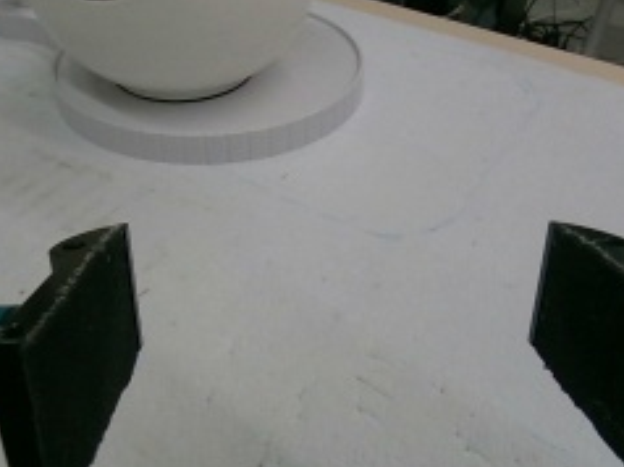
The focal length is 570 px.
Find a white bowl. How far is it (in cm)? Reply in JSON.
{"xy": [176, 38], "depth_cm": 23.1}
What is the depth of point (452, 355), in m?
0.191
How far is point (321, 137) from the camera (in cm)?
28.0
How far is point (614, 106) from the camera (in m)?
0.311
